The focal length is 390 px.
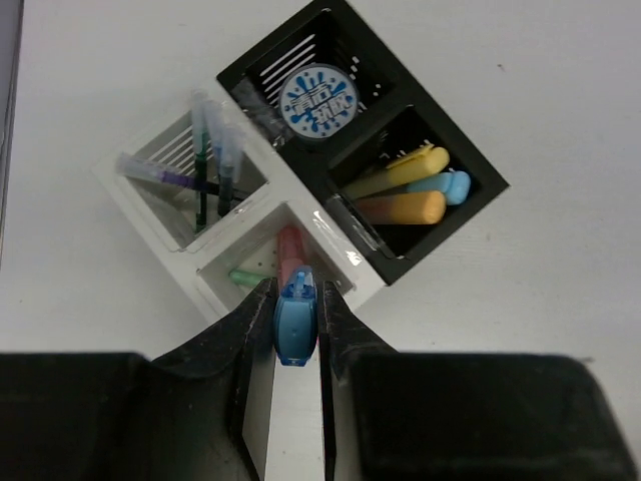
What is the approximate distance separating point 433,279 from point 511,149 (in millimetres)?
155

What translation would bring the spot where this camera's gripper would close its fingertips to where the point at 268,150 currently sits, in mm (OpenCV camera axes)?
(-25, -80, 118)

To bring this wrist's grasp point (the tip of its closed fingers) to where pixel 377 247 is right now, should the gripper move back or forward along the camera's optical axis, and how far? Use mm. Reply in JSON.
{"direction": "forward", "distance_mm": 111}

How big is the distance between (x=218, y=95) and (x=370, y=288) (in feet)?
0.55

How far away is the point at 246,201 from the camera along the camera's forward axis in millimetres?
262

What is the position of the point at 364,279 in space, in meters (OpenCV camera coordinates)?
(0.034, 0.023, 0.259)

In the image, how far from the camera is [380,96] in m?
0.30

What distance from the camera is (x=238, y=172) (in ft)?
0.91

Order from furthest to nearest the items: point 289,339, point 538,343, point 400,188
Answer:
point 538,343 → point 400,188 → point 289,339

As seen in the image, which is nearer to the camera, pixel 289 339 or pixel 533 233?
pixel 289 339

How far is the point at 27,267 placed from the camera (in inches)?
15.43

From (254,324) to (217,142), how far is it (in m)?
0.20

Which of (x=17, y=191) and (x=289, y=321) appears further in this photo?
(x=17, y=191)

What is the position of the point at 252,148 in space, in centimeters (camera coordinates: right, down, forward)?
(-4.1, -6.5, 26.7)

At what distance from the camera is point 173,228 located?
0.931 ft

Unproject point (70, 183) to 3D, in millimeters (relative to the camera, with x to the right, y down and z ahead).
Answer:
(-248, -62, 399)

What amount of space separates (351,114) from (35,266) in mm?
344

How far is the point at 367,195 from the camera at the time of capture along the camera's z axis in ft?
1.09

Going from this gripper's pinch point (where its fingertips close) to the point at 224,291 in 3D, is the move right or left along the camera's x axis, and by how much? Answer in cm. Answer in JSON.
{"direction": "left", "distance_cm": 6.0}

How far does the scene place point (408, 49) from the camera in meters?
0.41

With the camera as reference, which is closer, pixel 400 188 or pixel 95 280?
pixel 400 188

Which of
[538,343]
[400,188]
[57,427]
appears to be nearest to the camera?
[57,427]

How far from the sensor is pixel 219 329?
3.73 inches

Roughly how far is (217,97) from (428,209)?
163mm

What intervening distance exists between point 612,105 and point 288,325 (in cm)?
45.7

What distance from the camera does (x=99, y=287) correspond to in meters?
0.39

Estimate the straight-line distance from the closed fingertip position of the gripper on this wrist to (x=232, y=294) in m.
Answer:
0.17
